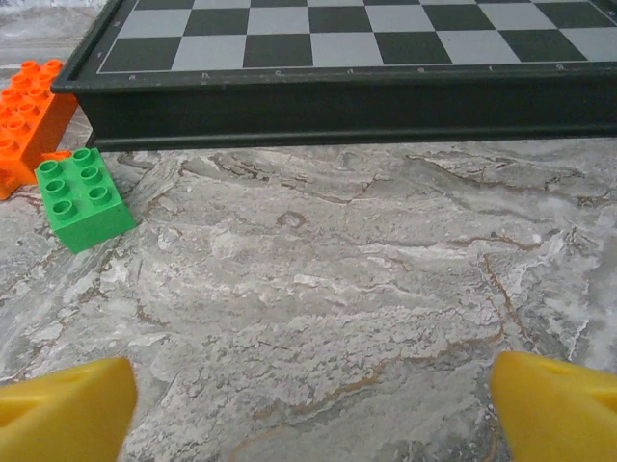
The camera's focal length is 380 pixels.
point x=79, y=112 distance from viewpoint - 25 cm.
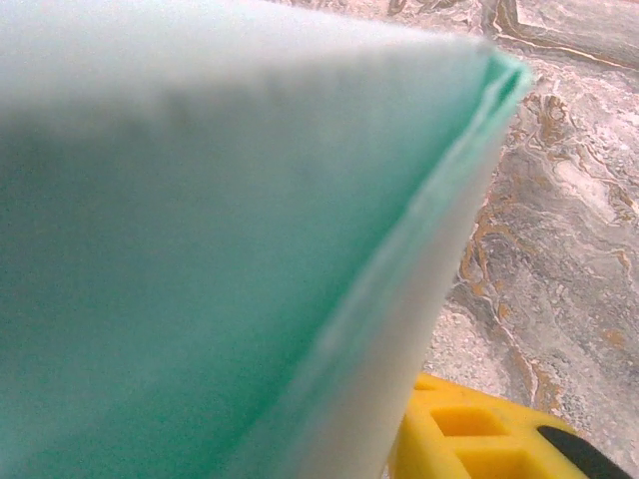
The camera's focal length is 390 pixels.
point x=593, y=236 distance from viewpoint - 19 cm.
